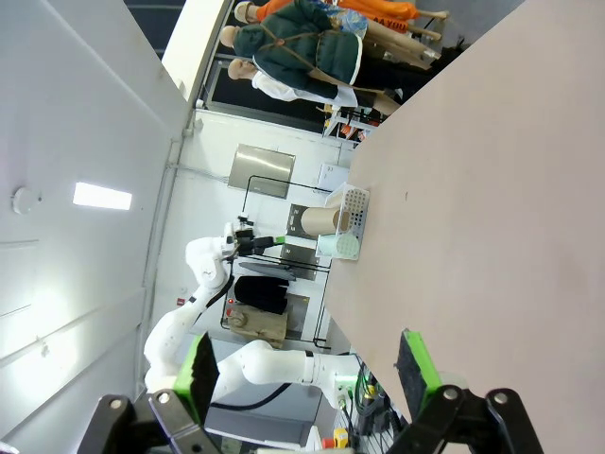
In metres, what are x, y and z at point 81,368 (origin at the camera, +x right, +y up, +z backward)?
(-1.986, -1.147, -2.468)

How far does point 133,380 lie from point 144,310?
1.142 meters

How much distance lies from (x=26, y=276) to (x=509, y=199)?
2.391m

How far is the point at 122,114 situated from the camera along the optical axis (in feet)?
7.995

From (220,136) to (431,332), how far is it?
4.162 meters

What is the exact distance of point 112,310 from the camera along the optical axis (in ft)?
10.015

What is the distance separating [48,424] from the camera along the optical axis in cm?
193.0

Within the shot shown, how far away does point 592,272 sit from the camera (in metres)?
0.206

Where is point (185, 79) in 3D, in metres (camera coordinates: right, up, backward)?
(-1.430, 1.923, -3.676)

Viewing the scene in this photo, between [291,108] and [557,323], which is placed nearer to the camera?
[557,323]

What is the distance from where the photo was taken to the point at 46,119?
1517 mm

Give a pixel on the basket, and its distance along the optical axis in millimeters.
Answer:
(352, 222), 904 millimeters

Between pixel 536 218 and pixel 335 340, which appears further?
pixel 335 340

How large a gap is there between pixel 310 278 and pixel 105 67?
326.6 centimetres

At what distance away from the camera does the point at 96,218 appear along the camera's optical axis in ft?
8.214

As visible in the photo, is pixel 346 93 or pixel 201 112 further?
pixel 201 112

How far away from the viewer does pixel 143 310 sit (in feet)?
12.903

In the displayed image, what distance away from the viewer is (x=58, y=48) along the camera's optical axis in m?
1.350
